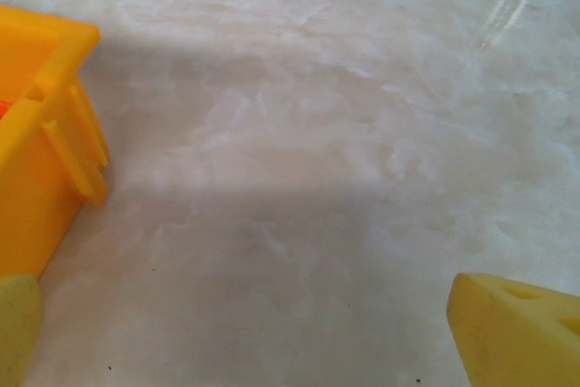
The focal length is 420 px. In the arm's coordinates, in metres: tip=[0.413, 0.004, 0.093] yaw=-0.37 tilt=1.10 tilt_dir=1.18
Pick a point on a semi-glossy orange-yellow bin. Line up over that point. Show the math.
Semi-glossy orange-yellow bin: at (3, 197)
Spot straight below the gripper: (241, 360)
Gap right in the picture ≈ -0.072 m
Gap up in the picture ≈ 0.033 m
Picture right, in the arm's axes = (cos(yaw), sin(yaw)) = (cos(-0.37), sin(-0.37)) = (0.932, -0.362)
Picture up, in the arm's axes = (-sin(yaw), cos(yaw)) = (0.362, 0.932)
Move = gap right × picture right + gap up × picture up = -0.072 × (0.932, -0.362) + 0.033 × (0.362, 0.932) = (-0.055, 0.057) m
Goal = tip + move = (0.413, 0.004) + (-0.055, 0.057) = (0.358, 0.061) m
Length of the move = √((-0.055)² + 0.057²) = 0.079 m
Lined up already (within 0.02 m)? 0.079 ≥ 0.02, so no
